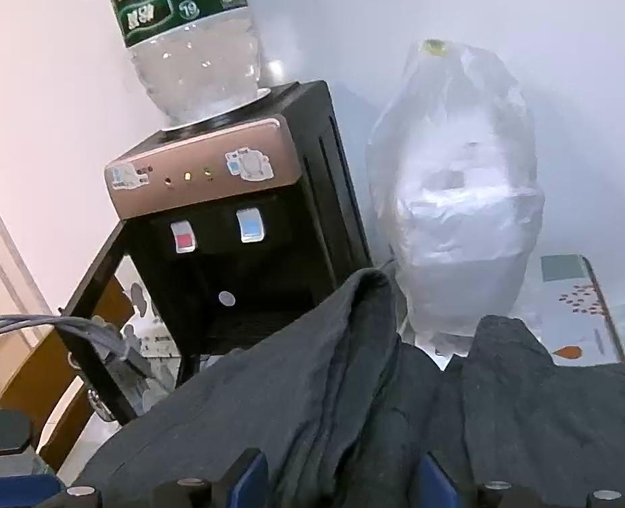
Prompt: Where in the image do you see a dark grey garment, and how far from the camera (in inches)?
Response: (592, 422), 7.6 inches

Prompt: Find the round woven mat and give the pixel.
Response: I can't find the round woven mat in this picture.

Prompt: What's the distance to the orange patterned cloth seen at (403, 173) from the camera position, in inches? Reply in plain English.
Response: The camera can't see the orange patterned cloth from here.

